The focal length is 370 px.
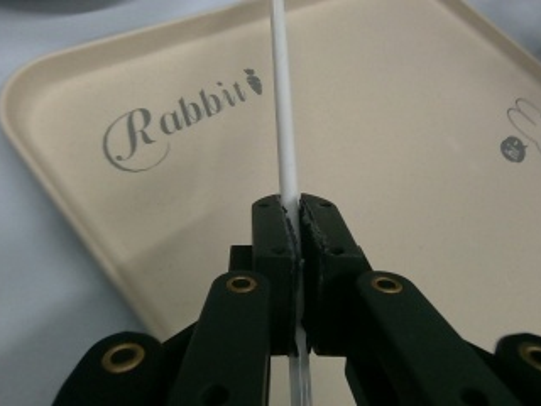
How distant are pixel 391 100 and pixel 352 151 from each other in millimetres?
65

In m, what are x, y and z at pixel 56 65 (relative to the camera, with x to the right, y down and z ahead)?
(-0.101, -0.065, 0.169)

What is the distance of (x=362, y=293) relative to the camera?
71 mm

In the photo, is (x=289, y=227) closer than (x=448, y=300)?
Yes

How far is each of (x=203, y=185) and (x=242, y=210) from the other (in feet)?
0.073

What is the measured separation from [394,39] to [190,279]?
256mm

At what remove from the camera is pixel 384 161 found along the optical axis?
223 millimetres

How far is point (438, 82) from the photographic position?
11.24 inches

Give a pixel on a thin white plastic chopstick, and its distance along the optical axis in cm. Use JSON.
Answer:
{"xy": [284, 110], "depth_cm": 13.7}

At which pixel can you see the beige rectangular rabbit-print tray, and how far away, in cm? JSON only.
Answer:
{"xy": [426, 102], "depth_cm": 26.7}

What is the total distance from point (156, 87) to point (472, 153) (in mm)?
210

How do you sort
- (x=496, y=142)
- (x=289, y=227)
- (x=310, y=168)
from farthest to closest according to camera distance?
(x=496, y=142), (x=310, y=168), (x=289, y=227)

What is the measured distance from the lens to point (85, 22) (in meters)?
0.203

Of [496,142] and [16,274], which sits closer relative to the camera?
[16,274]

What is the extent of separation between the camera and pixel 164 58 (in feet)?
0.673

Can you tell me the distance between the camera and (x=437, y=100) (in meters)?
0.272

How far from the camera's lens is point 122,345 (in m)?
0.059

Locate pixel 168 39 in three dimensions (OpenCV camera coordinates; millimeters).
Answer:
(-58, -93, 206)

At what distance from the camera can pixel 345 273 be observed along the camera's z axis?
0.079 meters
